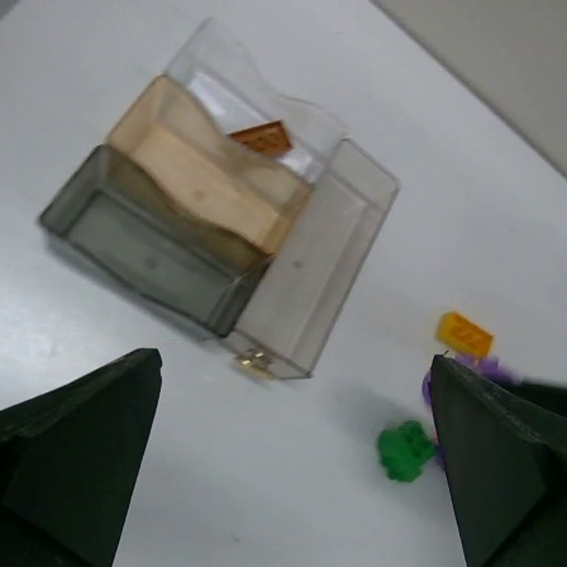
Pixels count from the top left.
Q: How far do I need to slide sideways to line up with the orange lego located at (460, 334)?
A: Roughly 6.7 in right for the orange lego located at (460, 334).
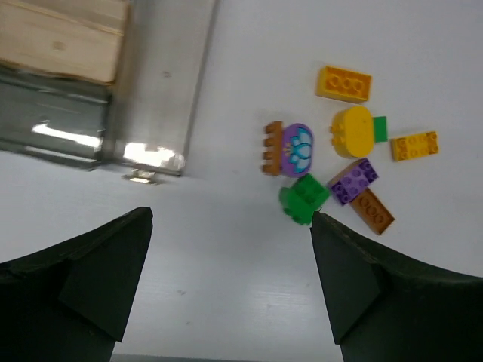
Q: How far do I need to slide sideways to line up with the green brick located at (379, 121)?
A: Roughly 6.9 in right for the green brick located at (379, 121).
